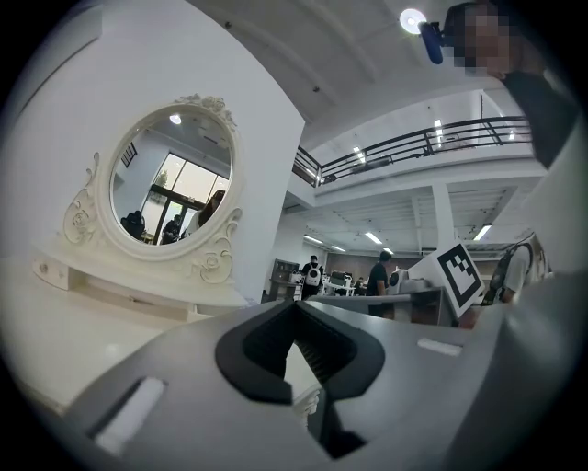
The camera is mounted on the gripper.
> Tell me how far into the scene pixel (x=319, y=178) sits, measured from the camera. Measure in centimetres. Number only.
351.2
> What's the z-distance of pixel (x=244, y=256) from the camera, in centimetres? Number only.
57.9
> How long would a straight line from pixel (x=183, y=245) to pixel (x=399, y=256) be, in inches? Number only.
240.2
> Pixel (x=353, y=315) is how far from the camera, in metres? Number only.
0.076
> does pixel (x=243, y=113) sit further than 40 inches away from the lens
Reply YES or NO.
NO.
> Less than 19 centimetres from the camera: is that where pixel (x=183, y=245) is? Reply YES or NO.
NO.
